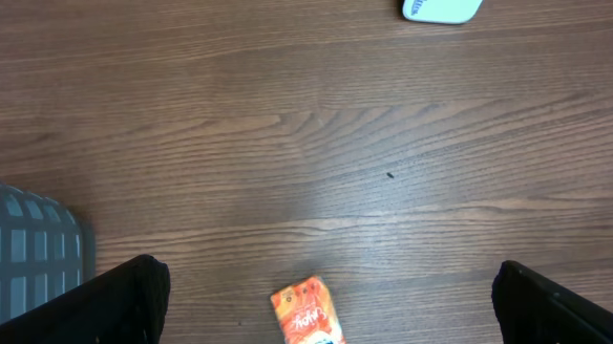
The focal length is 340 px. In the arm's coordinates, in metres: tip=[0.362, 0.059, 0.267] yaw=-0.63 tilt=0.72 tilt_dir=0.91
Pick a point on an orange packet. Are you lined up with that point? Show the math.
Orange packet: at (302, 302)
Spot straight below the gripper: (318, 255)
Offset right in the image ≈ -0.013 m
Offset up in the image ≈ -0.043 m
Image right, in the arm's axes = (cos(yaw), sin(yaw)) = (cos(-0.63), sin(-0.63)) = (0.808, -0.589)
Image up, in the arm's axes = (-sin(yaw), cos(yaw)) = (0.589, 0.808)
Move = offset right · image right + offset up · image up = -0.013 · (0.808, -0.589) + (-0.043) · (0.589, 0.808) = (-0.036, -0.027) m
Target = tip + move = (0.362, 0.059) + (-0.036, -0.027) = (0.326, 0.032) m
Distance to move = √((-0.036)² + (-0.027)²) = 0.045 m
Lined up (within 0.02 m)? 0.045 ≥ 0.02, so no
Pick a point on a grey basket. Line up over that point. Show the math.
Grey basket: at (42, 242)
Spot straight below the gripper: (318, 255)
Offset right in the image ≈ -0.214 m
Offset up in the image ≈ 0.008 m
Image right, in the arm's axes = (cos(yaw), sin(yaw)) = (cos(-0.63), sin(-0.63)) = (0.808, -0.589)
Image up, in the arm's axes = (-sin(yaw), cos(yaw)) = (0.589, 0.808)
Move = offset right · image right + offset up · image up = -0.214 · (0.808, -0.589) + 0.008 · (0.589, 0.808) = (-0.168, 0.133) m
Target = tip + move = (0.362, 0.059) + (-0.168, 0.133) = (0.194, 0.192) m
Distance to move = √((-0.168)² + 0.133²) = 0.214 m
Lined up before moving (within 0.02 m)? 0.214 ≥ 0.02, so no
